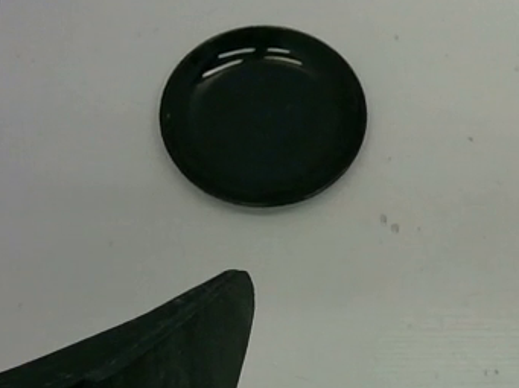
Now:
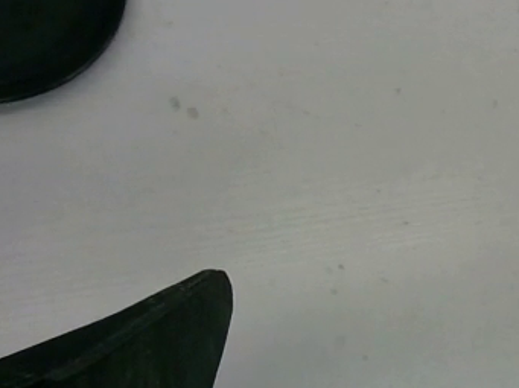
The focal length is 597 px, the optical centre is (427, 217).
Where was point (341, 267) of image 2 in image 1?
[496, 372]
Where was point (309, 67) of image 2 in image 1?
[491, 201]
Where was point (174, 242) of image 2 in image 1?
[366, 328]
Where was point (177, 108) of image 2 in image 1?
[384, 223]
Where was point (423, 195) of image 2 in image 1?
out of view
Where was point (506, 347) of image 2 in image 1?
out of view
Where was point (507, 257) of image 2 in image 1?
out of view
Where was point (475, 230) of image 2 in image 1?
out of view
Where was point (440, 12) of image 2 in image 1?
out of view
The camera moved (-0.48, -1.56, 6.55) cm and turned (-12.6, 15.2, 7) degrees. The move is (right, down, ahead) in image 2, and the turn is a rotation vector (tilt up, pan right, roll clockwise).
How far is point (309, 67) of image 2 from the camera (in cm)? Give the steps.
In image 1: (491, 201)
Lens distortion: small
Corrected for the turn = (491, 201) rotated by (12.6, -15.2, -7) degrees = (320, 67)
Shift in x = 320 − 309 = 11 px
Pixels from centre = 320 − 427 = -107 px
Depth = (focal length × move right − pixels from centre × move ahead) / shift = (597 × (-0.48) − (-107) × 6.55) / 11 = (-286.56 − (-700.85)) / 11 = 414.29 / 11 = 37.7 cm
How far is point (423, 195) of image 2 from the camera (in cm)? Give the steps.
In image 1: out of view, so can't triangulate
Depth ≈ 39.9 cm
